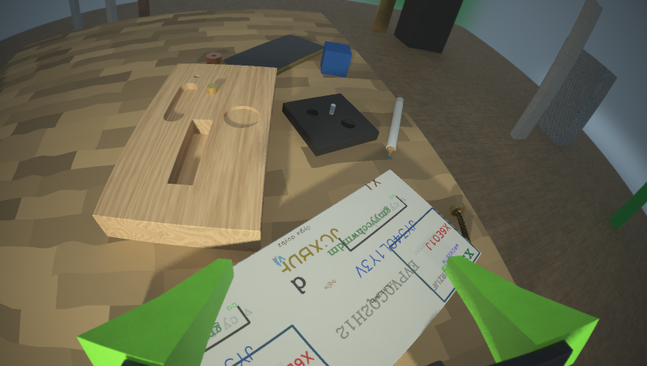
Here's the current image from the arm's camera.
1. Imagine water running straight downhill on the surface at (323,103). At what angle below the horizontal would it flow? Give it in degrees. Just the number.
0
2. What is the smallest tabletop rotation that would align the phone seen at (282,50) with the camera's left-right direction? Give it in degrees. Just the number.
58
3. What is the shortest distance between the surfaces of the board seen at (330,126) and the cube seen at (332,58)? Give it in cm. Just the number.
6.6
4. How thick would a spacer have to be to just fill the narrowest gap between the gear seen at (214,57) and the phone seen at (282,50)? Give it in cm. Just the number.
0.5
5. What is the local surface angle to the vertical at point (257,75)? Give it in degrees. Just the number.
90
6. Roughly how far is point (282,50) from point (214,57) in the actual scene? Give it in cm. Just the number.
10.2
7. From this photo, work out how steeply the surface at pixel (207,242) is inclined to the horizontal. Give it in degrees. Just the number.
90
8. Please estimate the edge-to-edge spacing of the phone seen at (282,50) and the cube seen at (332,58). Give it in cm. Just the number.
1.6
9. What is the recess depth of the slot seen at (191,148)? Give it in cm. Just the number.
1.7
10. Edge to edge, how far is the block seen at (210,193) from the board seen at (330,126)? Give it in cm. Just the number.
1.0
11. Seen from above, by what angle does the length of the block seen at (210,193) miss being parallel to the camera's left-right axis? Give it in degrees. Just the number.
86
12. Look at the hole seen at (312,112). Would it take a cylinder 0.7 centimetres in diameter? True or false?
True
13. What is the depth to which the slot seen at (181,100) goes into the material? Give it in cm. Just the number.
0.8
